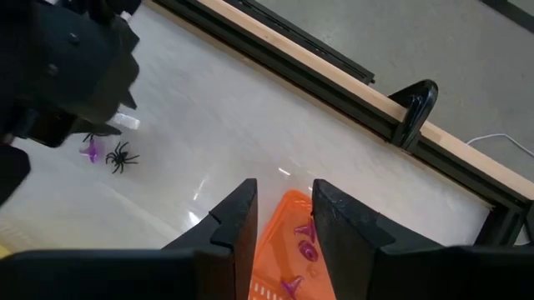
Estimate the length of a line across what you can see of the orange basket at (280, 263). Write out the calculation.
Actual size ~ 9.1 cm
Opposite edges: (292, 190), (292, 279)
Size in the image = 279 - 190 = 89 px
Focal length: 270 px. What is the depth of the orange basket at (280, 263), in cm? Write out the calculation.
Distance = focal length * actual size / size in the image = 270 * 9.1 / 89 = 27.6 cm
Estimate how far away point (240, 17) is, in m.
0.290
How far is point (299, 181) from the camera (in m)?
0.288
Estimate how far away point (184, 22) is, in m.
0.299
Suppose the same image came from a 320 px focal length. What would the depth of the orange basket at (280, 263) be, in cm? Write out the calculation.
Distance = focal length * actual size / size in the image = 320 * 9.1 / 89 = 32.7 cm
